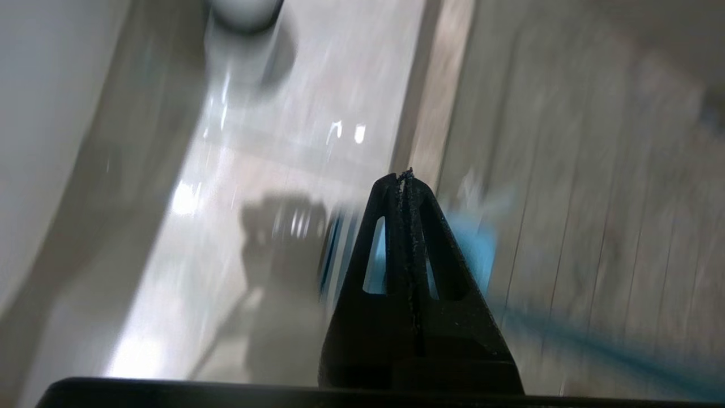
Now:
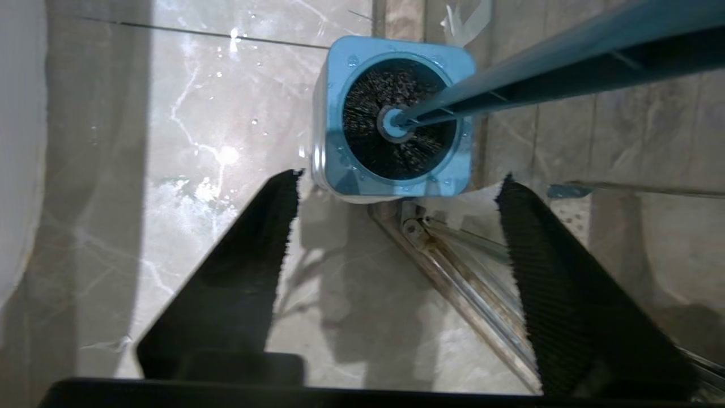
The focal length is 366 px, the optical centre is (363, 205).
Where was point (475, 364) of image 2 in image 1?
out of view
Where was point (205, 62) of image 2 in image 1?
[243, 173]
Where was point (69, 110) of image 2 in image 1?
[97, 191]
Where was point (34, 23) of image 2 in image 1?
[95, 109]
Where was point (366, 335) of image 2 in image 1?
out of view
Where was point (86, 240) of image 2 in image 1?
[67, 324]
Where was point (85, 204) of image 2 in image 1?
[79, 286]
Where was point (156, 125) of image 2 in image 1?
[179, 221]
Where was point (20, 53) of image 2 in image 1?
[73, 135]
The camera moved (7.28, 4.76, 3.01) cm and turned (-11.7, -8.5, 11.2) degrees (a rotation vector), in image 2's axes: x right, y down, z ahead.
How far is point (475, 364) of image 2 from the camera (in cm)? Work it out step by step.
Match in image 1: out of view, so can't triangulate
Estimated depth ≈ 47.6 cm
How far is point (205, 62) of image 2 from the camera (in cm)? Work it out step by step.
Match in image 1: (243, 173)
Lens distortion: small
Without the rotation = (243, 173) rotated by (11.7, 8.5, -11.2) degrees = (287, 117)
Parallax in x = 287 - 205 = 82 px
Pixels from centre = 287 - 363 = -76 px
Depth = (focal length × move right - pixels from centre × move ahead) / parallax = (366 × 7.28 - (-76) × 3.01) / 82 = (2664.48 - (-228.76)) / 82 = 2893.24 / 82 = 35.3 cm
